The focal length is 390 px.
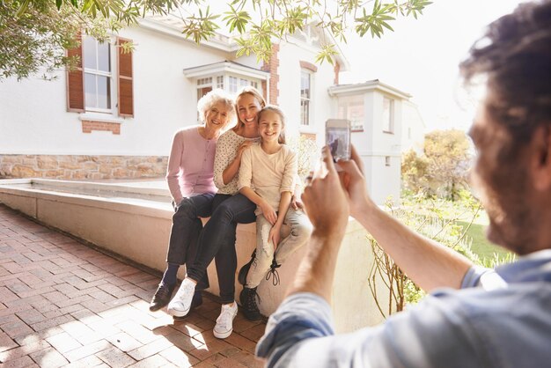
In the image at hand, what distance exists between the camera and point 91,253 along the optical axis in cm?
413

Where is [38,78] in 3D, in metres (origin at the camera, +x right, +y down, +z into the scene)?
(-5.09, -2.26, 8.30)

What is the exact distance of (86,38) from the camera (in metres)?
9.05

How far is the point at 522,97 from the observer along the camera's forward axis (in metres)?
0.54

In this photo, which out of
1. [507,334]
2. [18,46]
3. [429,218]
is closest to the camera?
[507,334]

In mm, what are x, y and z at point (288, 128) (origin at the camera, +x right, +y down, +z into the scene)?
(436, -1911, 13219)

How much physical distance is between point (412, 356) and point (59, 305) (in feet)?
9.94

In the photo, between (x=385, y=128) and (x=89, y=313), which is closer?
(x=89, y=313)

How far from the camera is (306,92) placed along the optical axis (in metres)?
14.4

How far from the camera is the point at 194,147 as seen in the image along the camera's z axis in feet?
10.5

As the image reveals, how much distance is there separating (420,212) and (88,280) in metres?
2.87

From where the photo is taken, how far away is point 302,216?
271cm

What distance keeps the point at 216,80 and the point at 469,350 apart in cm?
1131

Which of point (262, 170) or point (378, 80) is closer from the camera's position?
point (262, 170)

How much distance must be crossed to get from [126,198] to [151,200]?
13.6 inches

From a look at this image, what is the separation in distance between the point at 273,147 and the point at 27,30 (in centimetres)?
513

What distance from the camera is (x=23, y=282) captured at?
3318 mm

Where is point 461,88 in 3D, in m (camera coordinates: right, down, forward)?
(0.34, -0.17, 0.70)

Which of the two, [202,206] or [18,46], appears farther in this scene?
[18,46]

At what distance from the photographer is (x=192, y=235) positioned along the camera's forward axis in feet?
9.48

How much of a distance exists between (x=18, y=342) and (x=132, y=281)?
1114mm

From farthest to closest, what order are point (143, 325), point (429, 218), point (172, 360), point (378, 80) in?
point (378, 80), point (429, 218), point (143, 325), point (172, 360)

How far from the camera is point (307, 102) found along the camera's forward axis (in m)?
14.5
